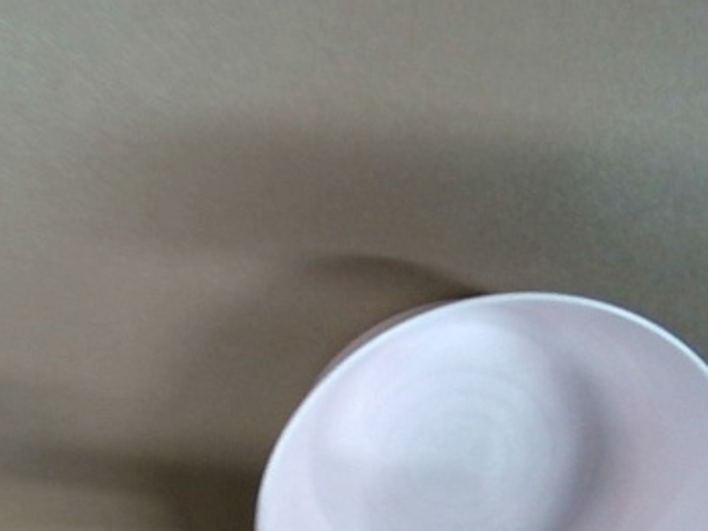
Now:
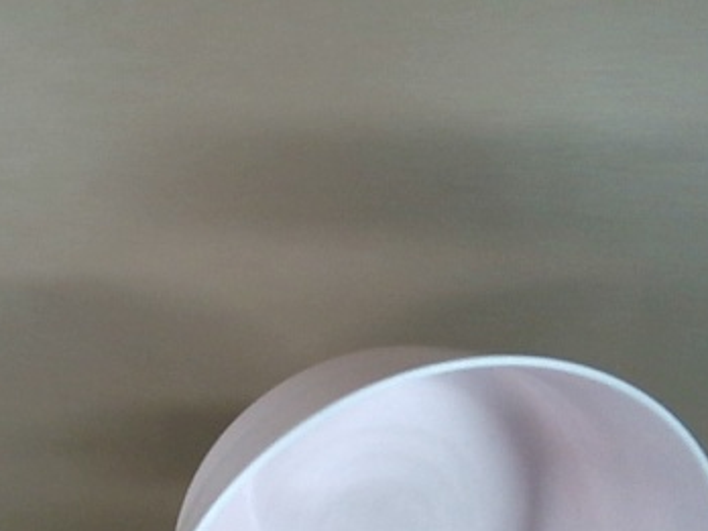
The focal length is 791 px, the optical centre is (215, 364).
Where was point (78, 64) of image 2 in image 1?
[549, 30]
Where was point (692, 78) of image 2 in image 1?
out of view
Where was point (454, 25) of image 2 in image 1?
out of view
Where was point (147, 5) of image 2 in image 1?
out of view
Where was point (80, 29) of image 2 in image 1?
out of view
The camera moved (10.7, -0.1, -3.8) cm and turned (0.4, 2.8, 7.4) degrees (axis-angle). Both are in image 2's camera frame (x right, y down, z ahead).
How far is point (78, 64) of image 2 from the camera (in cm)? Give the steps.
Match in image 1: (549, 30)
Lens distortion: small
With the camera's turn undone = (549, 30) rotated by (-0.4, -2.8, -7.4) degrees = (459, 5)
Parallax in x = 459 - 78 = 381 px
Pixels from centre = 459 - 215 = 244 px
Depth = (focal length * move right - pixels from centre * move ahead) / parallax = (791 * 10.7 - 244 * (-3.8)) / 381 = (8463.7 - (-927.2)) / 381 = 9390.9 / 381 = 24.6 cm
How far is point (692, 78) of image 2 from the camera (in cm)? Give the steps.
Match in image 1: out of view, so can't triangulate
Depth by eye ~ 25.4 cm
